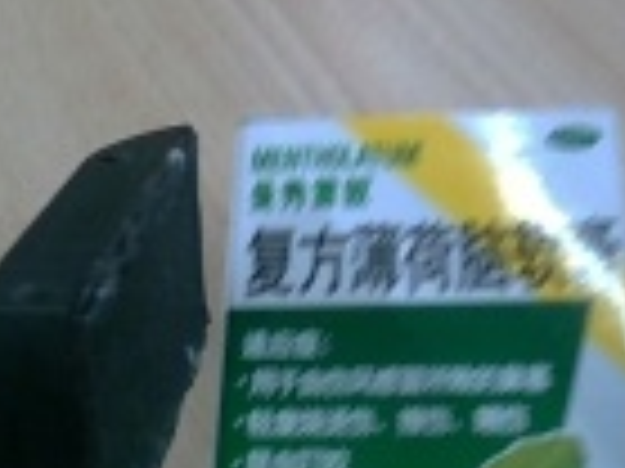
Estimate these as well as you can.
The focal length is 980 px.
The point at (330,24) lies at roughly 180 millimetres from the camera.
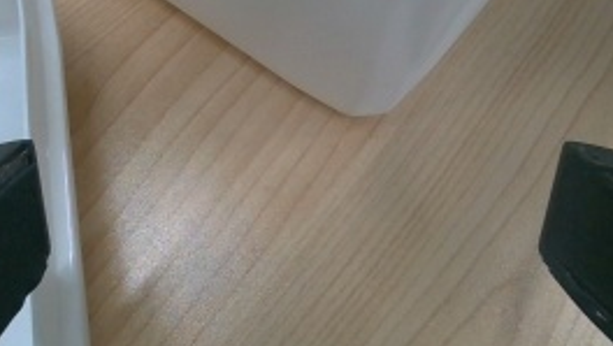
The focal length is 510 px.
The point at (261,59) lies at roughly 151 millimetres from the camera.
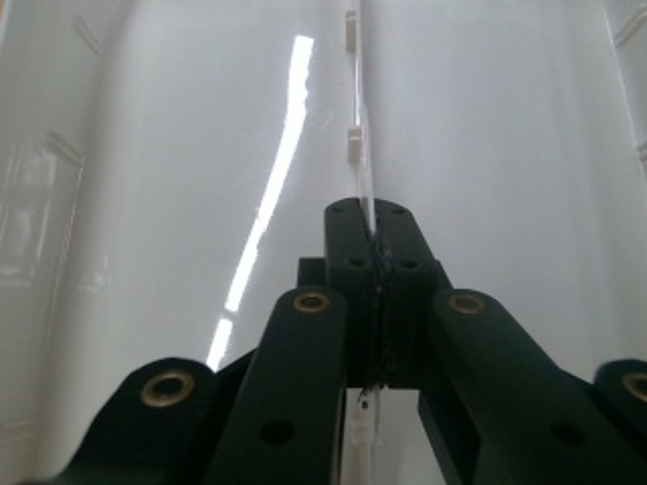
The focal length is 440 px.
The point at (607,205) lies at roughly 186 millimetres from the camera.
